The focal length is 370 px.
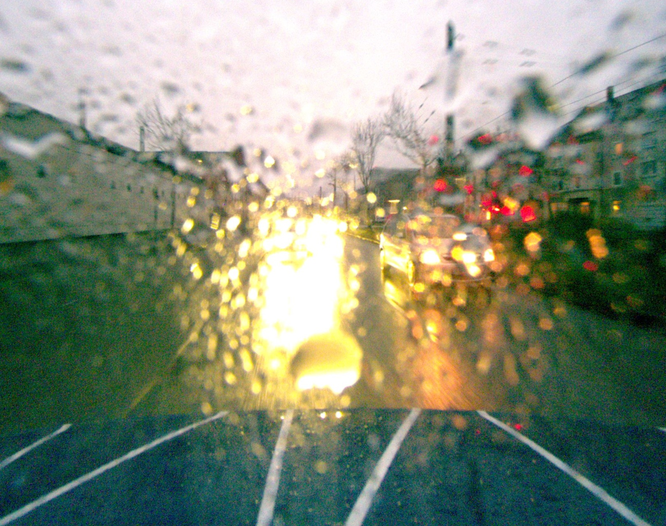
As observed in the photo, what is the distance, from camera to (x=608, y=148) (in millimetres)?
48211

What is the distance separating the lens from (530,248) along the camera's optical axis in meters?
17.5

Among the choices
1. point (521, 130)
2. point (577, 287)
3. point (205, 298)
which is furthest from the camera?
point (521, 130)

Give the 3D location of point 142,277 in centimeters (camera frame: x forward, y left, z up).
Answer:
(946, 510, -39)

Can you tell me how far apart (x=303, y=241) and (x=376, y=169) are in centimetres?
2407

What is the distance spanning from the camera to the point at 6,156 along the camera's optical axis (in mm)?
13858

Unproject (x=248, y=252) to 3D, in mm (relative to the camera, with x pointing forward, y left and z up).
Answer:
(16990, 3998, 476)

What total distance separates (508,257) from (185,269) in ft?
35.4

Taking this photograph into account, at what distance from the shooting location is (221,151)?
6792 centimetres

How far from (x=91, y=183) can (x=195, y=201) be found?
23127 mm

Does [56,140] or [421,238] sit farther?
[56,140]

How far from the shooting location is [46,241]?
16.7 m

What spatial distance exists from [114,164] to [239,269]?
57.7 ft

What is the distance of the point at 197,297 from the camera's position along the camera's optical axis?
24.8 ft

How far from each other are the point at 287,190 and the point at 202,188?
116 ft

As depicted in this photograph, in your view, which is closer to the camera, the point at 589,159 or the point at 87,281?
the point at 87,281

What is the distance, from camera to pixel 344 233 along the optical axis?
116 ft

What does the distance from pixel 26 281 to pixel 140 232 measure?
2140cm

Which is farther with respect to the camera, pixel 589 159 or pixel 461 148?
pixel 589 159

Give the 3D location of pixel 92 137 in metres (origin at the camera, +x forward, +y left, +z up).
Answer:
(20.89, 15.01, 7.77)

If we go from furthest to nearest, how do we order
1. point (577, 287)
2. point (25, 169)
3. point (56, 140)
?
point (56, 140)
point (25, 169)
point (577, 287)

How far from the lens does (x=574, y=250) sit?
16987 mm

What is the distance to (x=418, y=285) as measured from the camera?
342 inches
